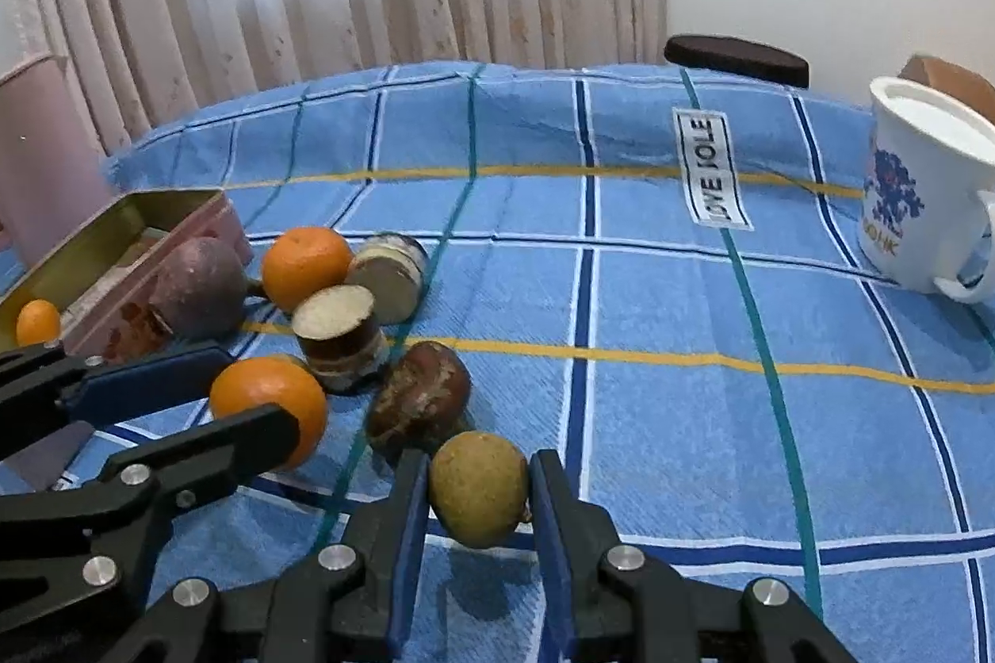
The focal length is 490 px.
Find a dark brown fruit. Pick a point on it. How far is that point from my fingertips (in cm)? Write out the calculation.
Where the fingertips would meet: pixel (478, 473), depth ≈ 12.9 cm
Dark brown fruit: pixel (419, 406), depth ≈ 14.8 cm
Forward = object depth - fingertip depth = 14.8 - 12.9 = 1.9 cm
Right of the fingertips ≈ -1.8 cm
Down from the fingertips ≈ -1.6 cm
Distance = √(forward² + right² + down²) = √(1.9² + (-1.8)² + (-1.6)²) = 3.1 cm
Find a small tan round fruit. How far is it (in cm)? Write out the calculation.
Location: (476, 470)
Edges: (478, 431), (478, 548)
Span in pixels = 548 - 431 = 117 px
Real span ≈ 2.8 cm
Distance = focal length · real span / span in pixels = 490 · 2.8 / 117 = 11.7 cm
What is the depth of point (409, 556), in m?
0.082
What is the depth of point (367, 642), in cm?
6.4
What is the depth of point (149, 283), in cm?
21.2
